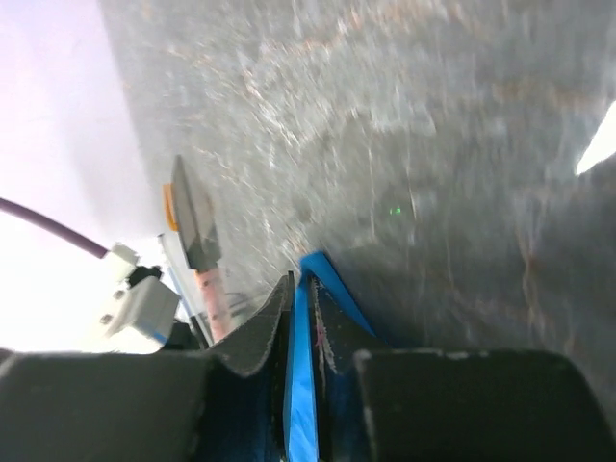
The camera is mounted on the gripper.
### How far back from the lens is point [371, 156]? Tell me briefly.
In this image, the depth of point [371, 156] is roughly 9.9 centimeters.

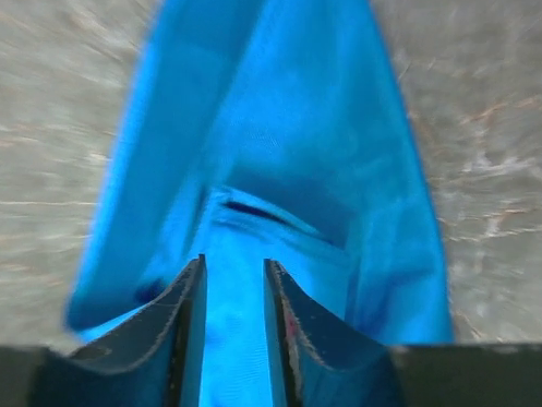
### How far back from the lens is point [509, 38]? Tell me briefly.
In this image, the depth of point [509, 38] is roughly 18.1 centimeters.

